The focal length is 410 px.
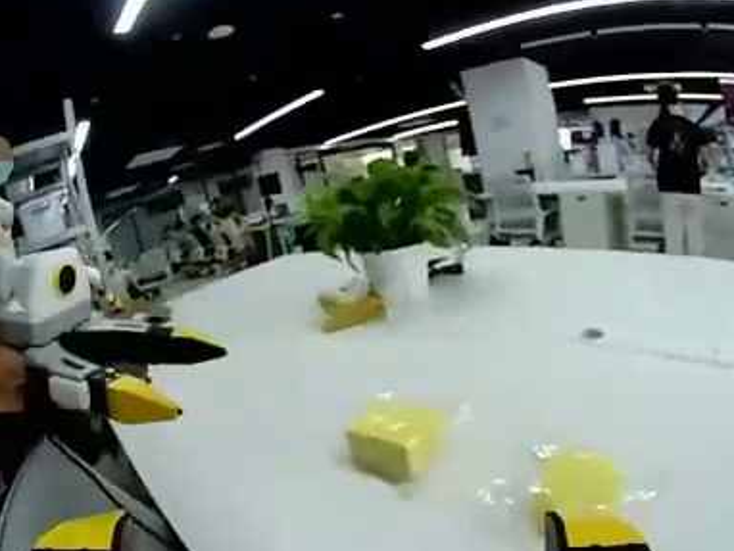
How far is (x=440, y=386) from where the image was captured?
0.524 meters

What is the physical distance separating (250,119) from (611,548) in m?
6.014

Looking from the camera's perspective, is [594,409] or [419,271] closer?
[594,409]

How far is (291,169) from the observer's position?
5746 millimetres

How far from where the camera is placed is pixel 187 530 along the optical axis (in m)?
0.321

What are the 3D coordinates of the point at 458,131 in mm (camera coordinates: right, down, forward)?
(1278, -2044, 5358)

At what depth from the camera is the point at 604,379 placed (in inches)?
17.57

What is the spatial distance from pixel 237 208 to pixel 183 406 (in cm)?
540.0

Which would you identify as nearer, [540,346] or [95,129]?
[540,346]

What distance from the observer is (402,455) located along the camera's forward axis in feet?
1.168

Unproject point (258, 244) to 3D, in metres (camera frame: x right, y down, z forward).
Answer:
(-1.506, -0.455, 5.550)

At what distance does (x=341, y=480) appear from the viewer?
0.375 metres

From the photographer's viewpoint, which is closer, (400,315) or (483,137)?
(400,315)

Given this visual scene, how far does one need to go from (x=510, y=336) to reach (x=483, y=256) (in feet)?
2.031

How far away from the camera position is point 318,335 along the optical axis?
827mm

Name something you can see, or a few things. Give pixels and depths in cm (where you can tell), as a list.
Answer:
- potted plant [391,217]: 75.3 cm
- round yellow block [579,484]: 25.4 cm
- white table [723,406]
- square yellow block [392,440]: 36.4 cm

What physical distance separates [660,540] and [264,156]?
604.1 cm

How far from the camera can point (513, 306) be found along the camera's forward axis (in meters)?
0.757
